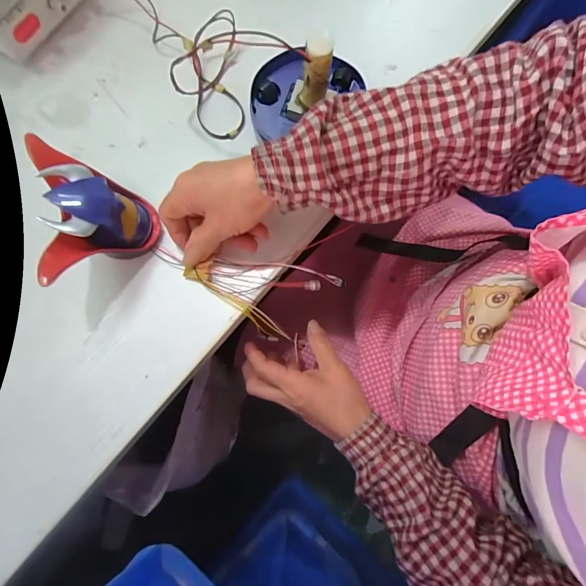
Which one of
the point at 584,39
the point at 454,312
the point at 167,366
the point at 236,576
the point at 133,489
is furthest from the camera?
the point at 236,576

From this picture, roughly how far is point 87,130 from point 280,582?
512mm

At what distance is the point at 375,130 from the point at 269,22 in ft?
1.004

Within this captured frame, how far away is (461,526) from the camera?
0.965 feet

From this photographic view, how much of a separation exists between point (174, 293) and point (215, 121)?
181 mm

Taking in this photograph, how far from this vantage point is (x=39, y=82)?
1.252 feet

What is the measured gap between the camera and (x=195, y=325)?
0.328 meters

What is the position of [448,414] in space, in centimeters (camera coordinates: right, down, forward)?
(15.3, 12.0, 35.6)

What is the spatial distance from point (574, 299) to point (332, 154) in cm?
18.3

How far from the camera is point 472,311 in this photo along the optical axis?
0.333 meters

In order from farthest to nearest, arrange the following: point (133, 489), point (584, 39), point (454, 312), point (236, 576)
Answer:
1. point (236, 576)
2. point (133, 489)
3. point (454, 312)
4. point (584, 39)

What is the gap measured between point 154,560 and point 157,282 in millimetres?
221

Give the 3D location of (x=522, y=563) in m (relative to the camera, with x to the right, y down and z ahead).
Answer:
(0.183, 0.215, 0.288)

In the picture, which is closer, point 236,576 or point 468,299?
point 468,299

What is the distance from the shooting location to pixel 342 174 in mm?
273

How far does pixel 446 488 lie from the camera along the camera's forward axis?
12.86 inches

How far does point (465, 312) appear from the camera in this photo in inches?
13.37

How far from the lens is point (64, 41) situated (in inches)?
15.47

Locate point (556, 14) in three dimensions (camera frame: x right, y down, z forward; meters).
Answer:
(0.483, -0.510, 0.662)

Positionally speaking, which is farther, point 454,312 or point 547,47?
point 454,312

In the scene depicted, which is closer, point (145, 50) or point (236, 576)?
point (145, 50)

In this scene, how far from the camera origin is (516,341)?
0.824ft

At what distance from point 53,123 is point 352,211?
1.064ft
